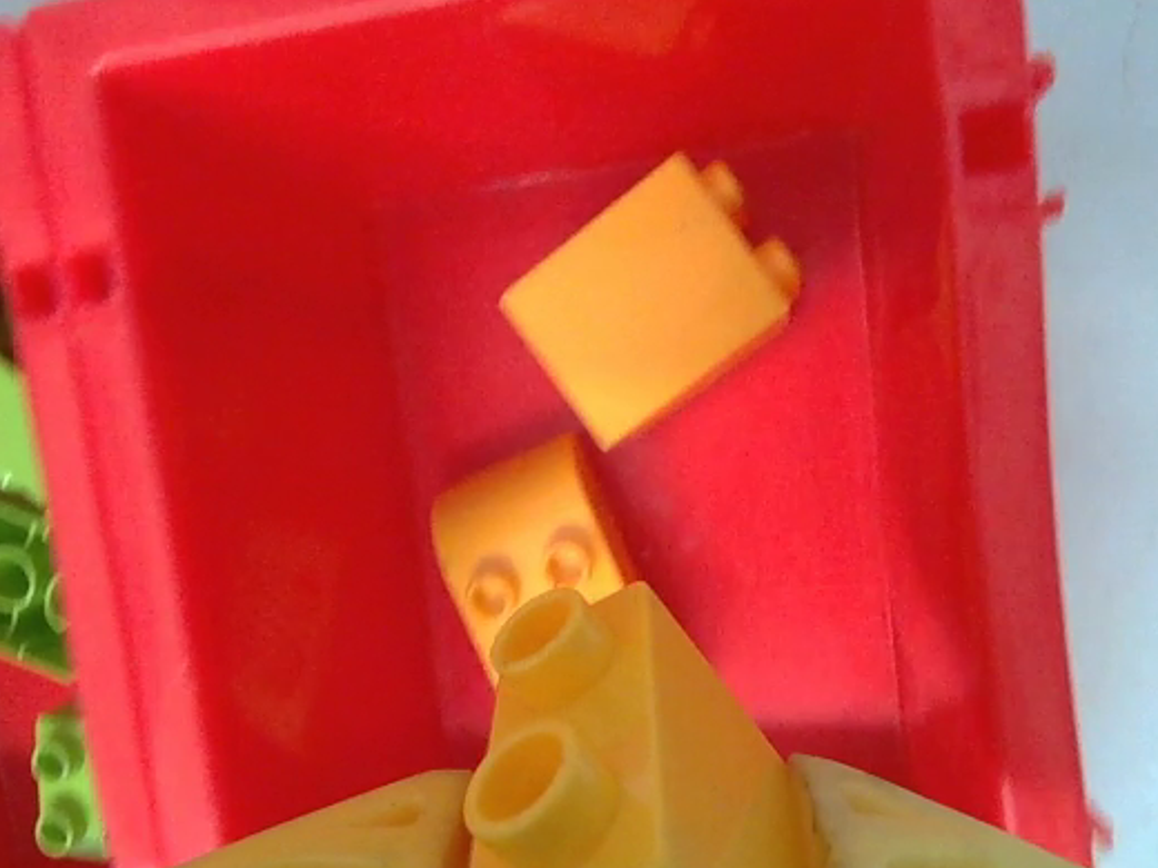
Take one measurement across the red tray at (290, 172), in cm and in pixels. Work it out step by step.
Actual size ≈ 12.7 cm
Edge pixels: (38, 425), (1042, 407)
Size in the image = √((1042 − 38)² + (425 − 407)²) = 1004 px
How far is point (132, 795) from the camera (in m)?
0.122
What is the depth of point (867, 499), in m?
0.173
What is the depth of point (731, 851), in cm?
6.7
